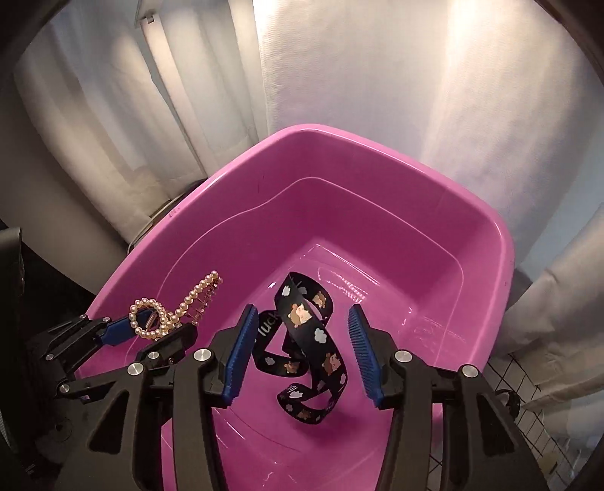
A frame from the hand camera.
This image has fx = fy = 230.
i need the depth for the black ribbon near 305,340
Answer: 0.137 m
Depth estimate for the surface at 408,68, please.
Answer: 0.172 m
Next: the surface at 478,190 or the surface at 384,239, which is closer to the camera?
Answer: The surface at 478,190
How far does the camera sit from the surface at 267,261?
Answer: 0.316 m
